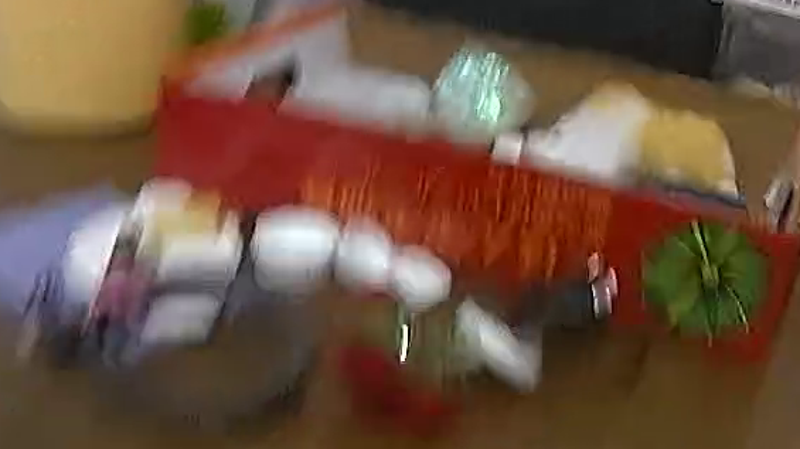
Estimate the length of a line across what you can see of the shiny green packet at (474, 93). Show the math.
True span ≈ 6.2 cm
Edge pixels: (432, 88), (531, 100)
Span in the image = √((531 − 432)² + (100 − 88)²) = 100 px
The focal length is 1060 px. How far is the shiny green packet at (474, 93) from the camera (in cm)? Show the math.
Depth = focal length × true span / span in the image = 1060 × 6.2 / 100 = 65.7 cm
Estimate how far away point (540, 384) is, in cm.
43.1
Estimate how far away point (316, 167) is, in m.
0.51
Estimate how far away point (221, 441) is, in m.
0.38
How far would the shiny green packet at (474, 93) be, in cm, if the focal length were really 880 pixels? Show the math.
Depth = focal length × true span / span in the image = 880 × 6.2 / 100 = 54.6 cm
